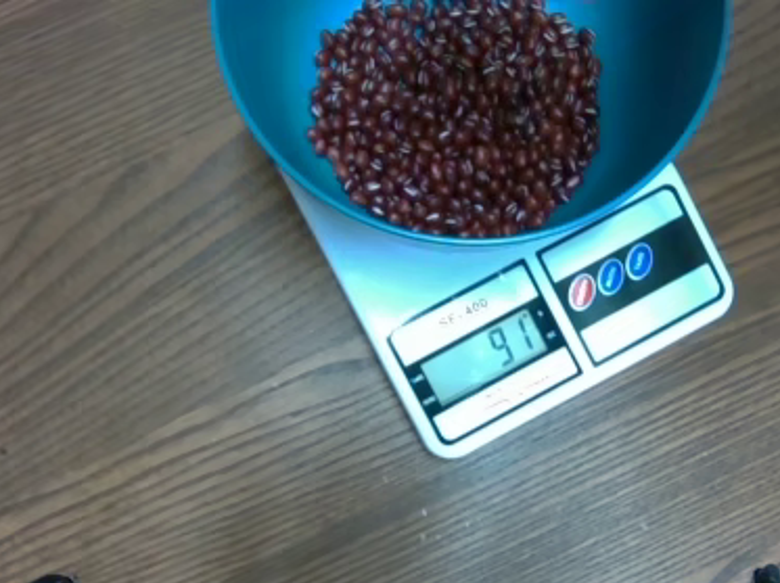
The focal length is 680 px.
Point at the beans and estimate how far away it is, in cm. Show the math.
Pixel: (454, 109)
Edges: (312, 119), (599, 119)
Size in pixels = 599 - 312 = 287 px
True size: about 11.5 cm
Depth = focal length * true size / size in pixels = 680 * 11.5 / 287 = 27.2 cm
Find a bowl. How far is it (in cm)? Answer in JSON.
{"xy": [249, 105], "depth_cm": 21.8}
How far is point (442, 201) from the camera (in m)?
0.26
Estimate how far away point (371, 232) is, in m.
0.29
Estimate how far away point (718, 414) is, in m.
0.31
